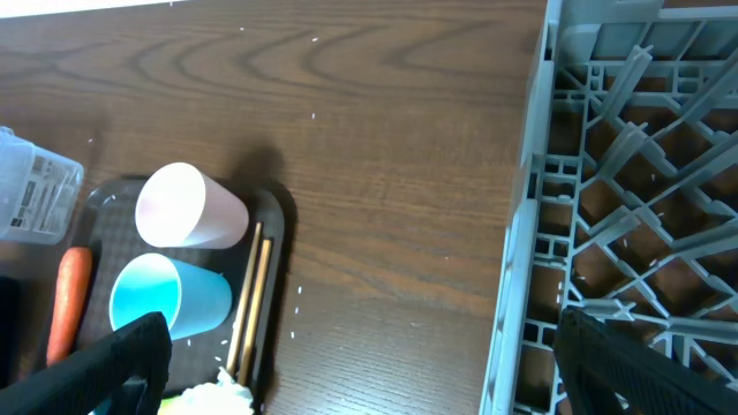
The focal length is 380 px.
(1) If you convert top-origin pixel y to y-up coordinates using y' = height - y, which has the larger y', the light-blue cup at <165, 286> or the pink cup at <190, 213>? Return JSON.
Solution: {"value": "the pink cup"}
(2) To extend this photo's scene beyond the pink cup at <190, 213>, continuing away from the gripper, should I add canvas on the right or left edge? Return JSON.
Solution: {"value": "left"}
